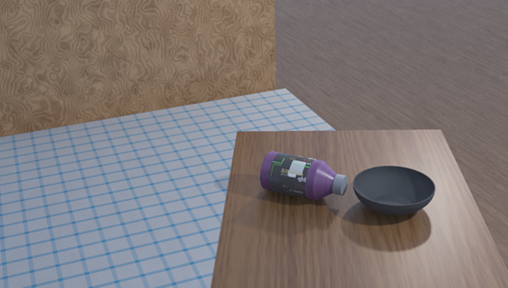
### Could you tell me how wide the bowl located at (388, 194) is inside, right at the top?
around 11.6 cm

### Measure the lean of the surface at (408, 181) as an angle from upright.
around 43 deg

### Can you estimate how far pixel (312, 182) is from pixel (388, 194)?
around 12.7 cm

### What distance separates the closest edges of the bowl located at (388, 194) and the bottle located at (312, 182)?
around 0.9 cm

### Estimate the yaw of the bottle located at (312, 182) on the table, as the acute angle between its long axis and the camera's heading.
around 63 deg

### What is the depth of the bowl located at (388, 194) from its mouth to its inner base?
around 3.3 cm

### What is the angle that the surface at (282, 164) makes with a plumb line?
around 55 deg

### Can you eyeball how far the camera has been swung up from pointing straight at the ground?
around 64 deg

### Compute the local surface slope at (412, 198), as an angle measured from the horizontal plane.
around 27 deg

